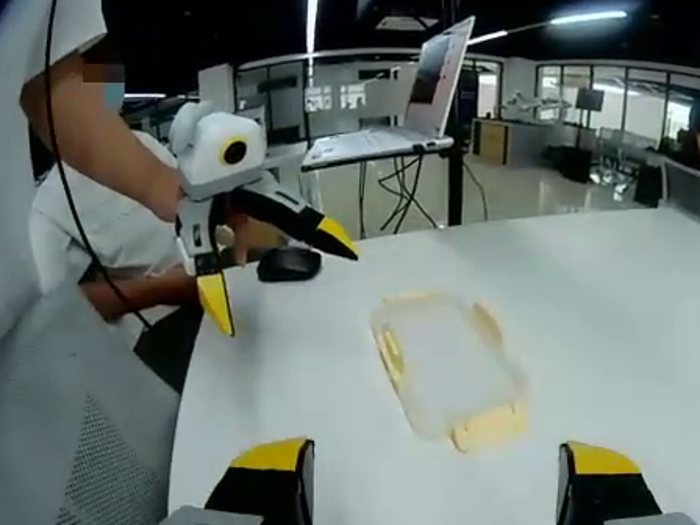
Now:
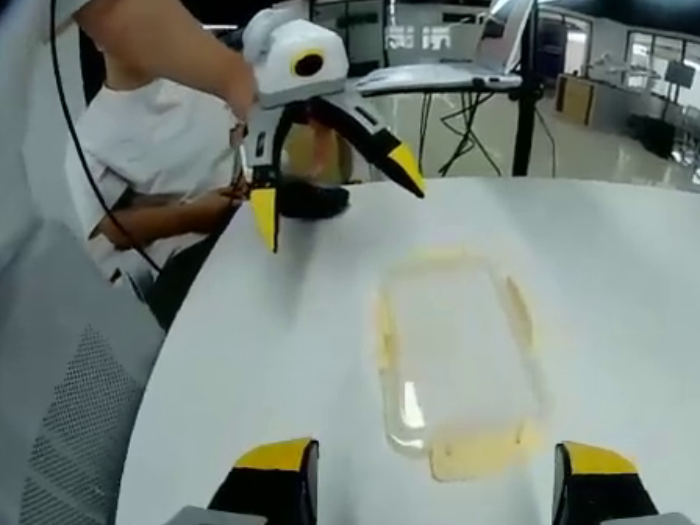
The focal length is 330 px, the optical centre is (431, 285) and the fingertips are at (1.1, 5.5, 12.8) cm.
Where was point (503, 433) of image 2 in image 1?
[503, 409]
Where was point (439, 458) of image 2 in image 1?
[460, 434]
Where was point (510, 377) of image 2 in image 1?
[493, 372]
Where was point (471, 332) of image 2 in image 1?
[454, 346]
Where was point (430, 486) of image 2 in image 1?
[455, 456]
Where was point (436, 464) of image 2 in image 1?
[459, 439]
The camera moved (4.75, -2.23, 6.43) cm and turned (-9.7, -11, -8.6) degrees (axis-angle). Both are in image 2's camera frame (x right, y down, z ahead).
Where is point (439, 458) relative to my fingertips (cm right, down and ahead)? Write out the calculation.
Match in image 1: (460, 434)
Lens distortion: noticeable, but triangulation still works here
Without the rotation = (460, 434) rotated by (9.7, 11, 8.6) degrees = (504, 381)
Parallax in y = 381 - 458 = -77 px
Pixels from centre = 381 - 285 = 96 px
Depth = (focal length · move down - pixels from centre · move ahead) / parallax = (330 · (-2.23) - 96 · 6.43) / (-77) = (-735.9 - 617.28) / (-77) = -1353.18 / (-77) = 17.6 cm
Right of the camera ≈ 0.5 cm
Down from the camera ≈ 10.3 cm
Offset = (right, down, depth) - fingertips = (0.5, 10.3, 17.6) - (1.1, 5.5, 12.8) = (-0.6, 4.8, 4.8) cm
Between the fingers? no
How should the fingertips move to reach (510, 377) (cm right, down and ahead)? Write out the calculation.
Match in image 1: (493, 372)
Lens distortion: small
Without the rotation = (493, 372) rotated by (9.7, 11, 8.6) degrees = (548, 330)
Parallax in y = 330 - 377 = -47 px
Pixels from centre = 330 - 285 = 45 px
Depth = (focal length · move down - pixels from centre · move ahead) / parallax = (330 · (-2.23) - 45 · 6.43) / (-47) = (-735.9 - 289.35) / (-47) = -1025.25 / (-47) = 21.8 cm
Right of the camera ≈ 5.4 cm
Down from the camera ≈ 6.3 cm
Offset = (right, down, depth) - fingertips = (5.4, 6.3, 21.8) - (1.1, 5.5, 12.8) = (4.3, 0.8, 9.0) cm
Between the fingers? no
